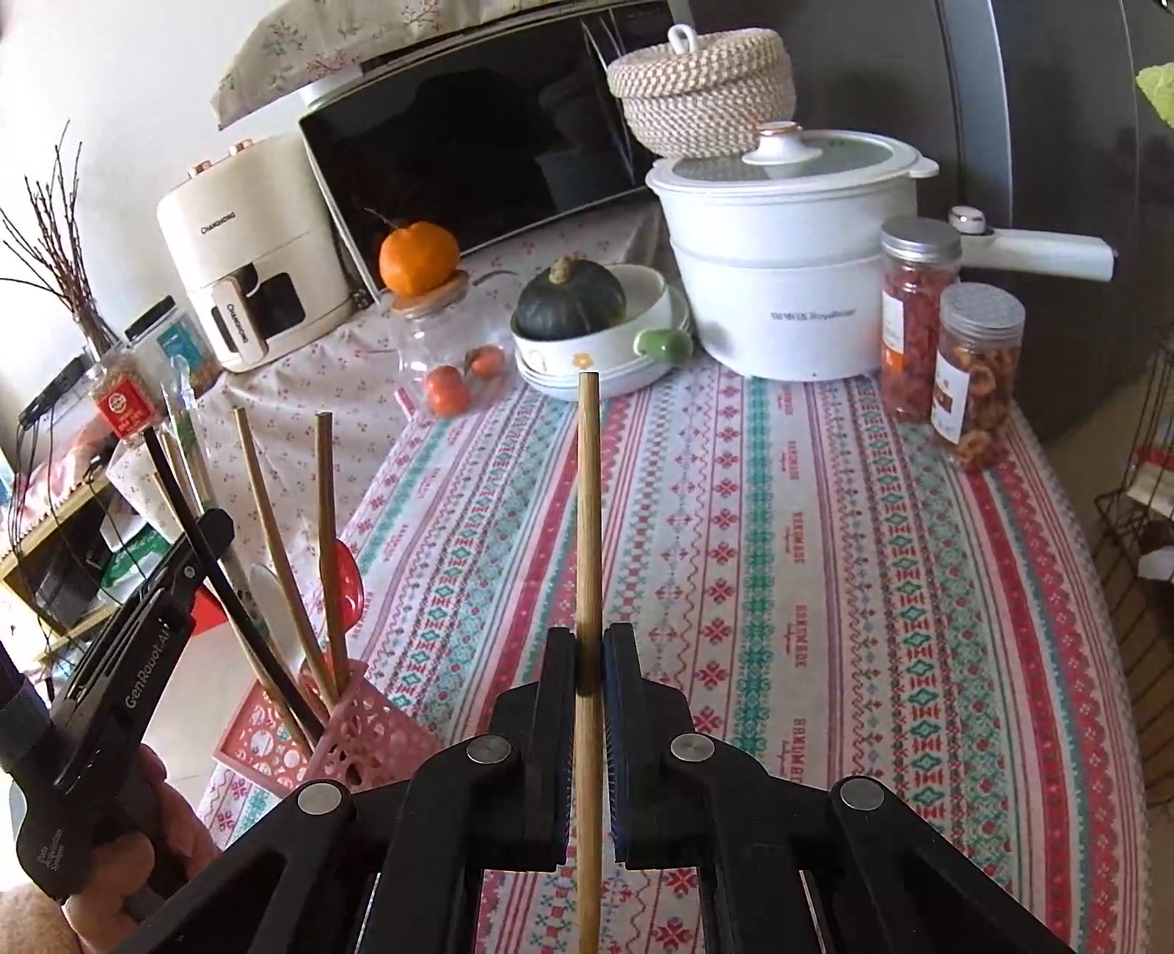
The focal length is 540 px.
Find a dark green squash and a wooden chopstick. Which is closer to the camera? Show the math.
Dark green squash: pixel (577, 299), depth ≈ 46.1 cm
Wooden chopstick: pixel (275, 541), depth ≈ 19.0 cm
Compare the depths: 19.0 < 46.1
Closer to the camera: wooden chopstick
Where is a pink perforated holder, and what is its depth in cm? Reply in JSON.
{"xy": [368, 746], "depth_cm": 22.6}
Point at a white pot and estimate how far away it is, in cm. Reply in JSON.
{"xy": [768, 323], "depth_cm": 39.7}
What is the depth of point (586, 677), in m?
0.119
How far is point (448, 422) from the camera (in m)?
0.557
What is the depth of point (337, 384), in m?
0.685
